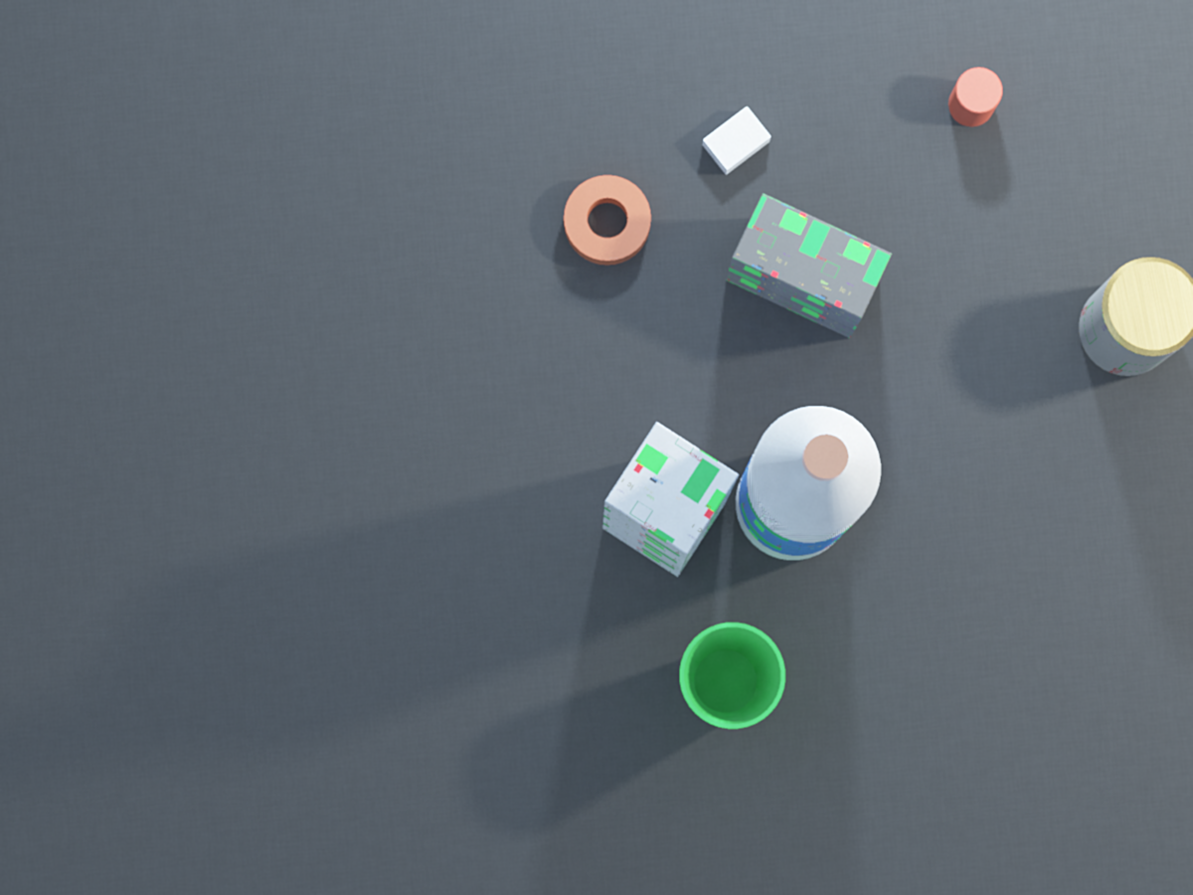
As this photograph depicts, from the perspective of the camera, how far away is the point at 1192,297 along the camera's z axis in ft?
7.053

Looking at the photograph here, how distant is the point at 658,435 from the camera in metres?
2.038

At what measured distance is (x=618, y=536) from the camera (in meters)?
2.218

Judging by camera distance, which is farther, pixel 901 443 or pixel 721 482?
pixel 901 443

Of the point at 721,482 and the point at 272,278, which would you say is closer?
the point at 721,482

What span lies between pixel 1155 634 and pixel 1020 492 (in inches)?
5.90

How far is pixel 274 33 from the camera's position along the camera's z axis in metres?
2.283

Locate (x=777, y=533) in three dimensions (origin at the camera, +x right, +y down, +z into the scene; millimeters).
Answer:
(130, 62, 2079)

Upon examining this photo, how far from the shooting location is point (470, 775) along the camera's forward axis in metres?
2.214

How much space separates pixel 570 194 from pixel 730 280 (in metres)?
0.143

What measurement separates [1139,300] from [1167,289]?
0.073ft

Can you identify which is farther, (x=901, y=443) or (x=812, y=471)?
(x=901, y=443)

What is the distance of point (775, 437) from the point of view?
1.997 m

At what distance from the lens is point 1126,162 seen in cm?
227.4

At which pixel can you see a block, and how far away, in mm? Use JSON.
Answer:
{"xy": [736, 140], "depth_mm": 2256}

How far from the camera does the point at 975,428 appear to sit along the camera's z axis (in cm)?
224.8

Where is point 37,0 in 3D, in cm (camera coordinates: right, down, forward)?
(-44.0, -35.2, 228.5)

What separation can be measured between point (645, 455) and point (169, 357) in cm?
43.1
